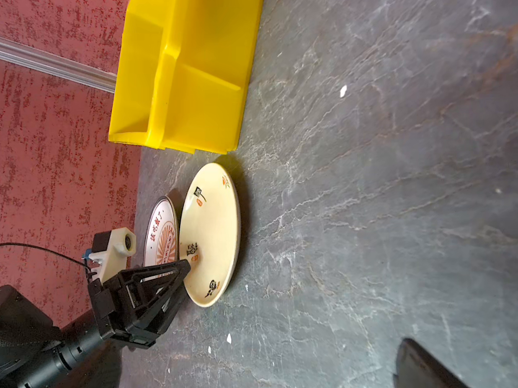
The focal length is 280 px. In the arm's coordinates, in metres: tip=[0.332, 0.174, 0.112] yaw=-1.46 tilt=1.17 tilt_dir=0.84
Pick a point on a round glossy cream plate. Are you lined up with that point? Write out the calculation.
Round glossy cream plate: pixel (211, 236)
Where the gripper would land if it went straight down: (410, 332)
Offset right in the picture ≈ -0.223 m
Offset up in the picture ≈ 0.077 m
Picture right, in the arm's axes = (cos(yaw), sin(yaw)) = (cos(-1.46), sin(-1.46)) = (0.111, -0.994)
Picture up, in the arm's axes = (-sin(yaw), cos(yaw)) = (0.994, 0.111)
Move = offset right × picture right + offset up × picture up = -0.223 × (0.111, -0.994) + 0.077 × (0.994, 0.111) = (0.052, 0.230) m
Target = tip + move = (0.332, 0.174) + (0.052, 0.230) = (0.384, 0.404) m
Distance to move = √(0.052² + 0.230²) = 0.236 m
Lined up (within 0.02 m)? 0.236 ≥ 0.02, so no
